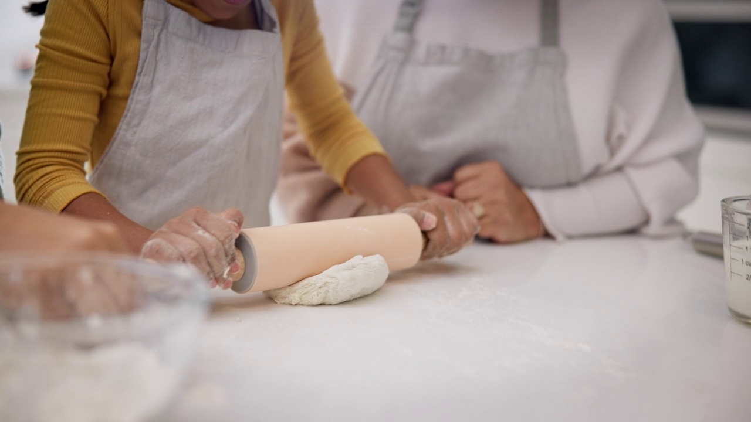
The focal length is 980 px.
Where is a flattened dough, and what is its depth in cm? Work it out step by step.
Pixel: (335, 283)
Edge pixels: (274, 300), (386, 269)
Size in the image = √((386 − 274)² + (300 − 269)²) = 116 px
Real size ≈ 12.5 cm
Distance = focal length × real size ÷ size in the image = 980 × 12.5 ÷ 116 = 105.6 cm
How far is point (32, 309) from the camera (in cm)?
74.0
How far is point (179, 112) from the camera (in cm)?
113.2
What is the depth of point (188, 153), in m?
1.161
